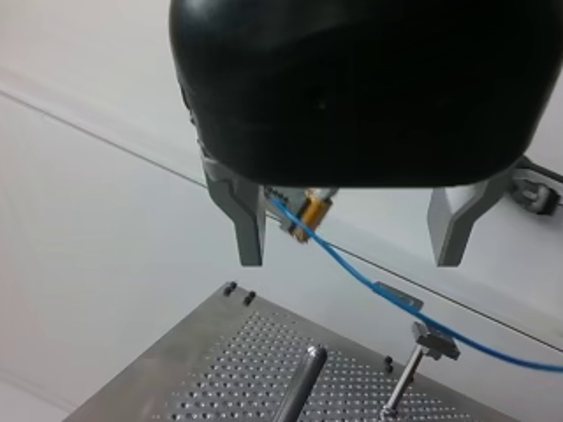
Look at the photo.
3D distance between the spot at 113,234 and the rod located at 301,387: 1.1 m.
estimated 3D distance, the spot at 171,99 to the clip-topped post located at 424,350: 1.1 m.
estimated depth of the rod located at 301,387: 0.3 m.
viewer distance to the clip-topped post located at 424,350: 0.5 m.
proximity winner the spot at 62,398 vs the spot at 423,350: The spot at 423,350.
